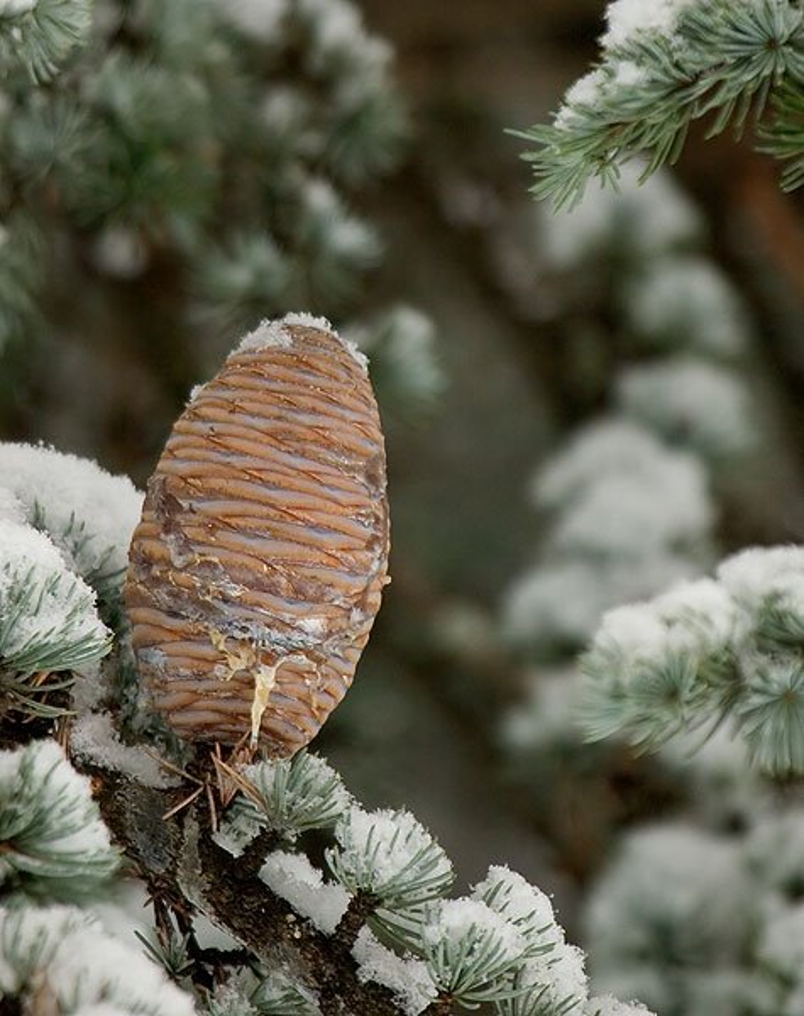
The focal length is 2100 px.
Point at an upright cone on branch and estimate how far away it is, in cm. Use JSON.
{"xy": [264, 542], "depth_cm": 39.6}
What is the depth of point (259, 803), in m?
0.391
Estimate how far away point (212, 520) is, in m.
0.398
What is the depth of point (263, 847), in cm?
39.5
